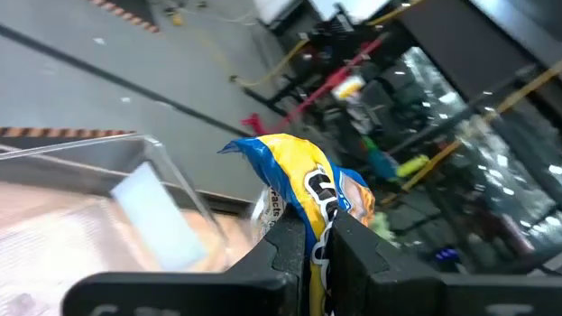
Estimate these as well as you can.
**Question:** Which is further off, the packet seen at x=303, y=191 or pixel x=447, y=16?
**Answer:** The more distant is pixel x=447, y=16.

**Question:** I'd like the distance from the camera to pixel x=513, y=195. [m]
**Answer:** Roughly 2.83 m.

**Question:** Tell me how far into the scene pixel x=373, y=41 sits, measured from the camera. [m]
**Answer:** The depth is 2.12 m.

**Question:** If I drew a straight line from the packet seen at x=303, y=191 to pixel x=190, y=69, how long would it be (m)?
**Answer:** That's roughly 2.42 m.

**Question:** How much distance separates the camera from pixel x=436, y=67 (m)?
**Answer:** Its depth is about 3.23 m.

**Question:** From where the camera sits, does pixel x=432, y=22 lie nearer than pixel x=190, y=69? Answer yes or no.
**Answer:** No.

**Question:** How far into the scene is pixel x=506, y=159, counting from the camera (m)?
**Answer:** About 2.89 m.

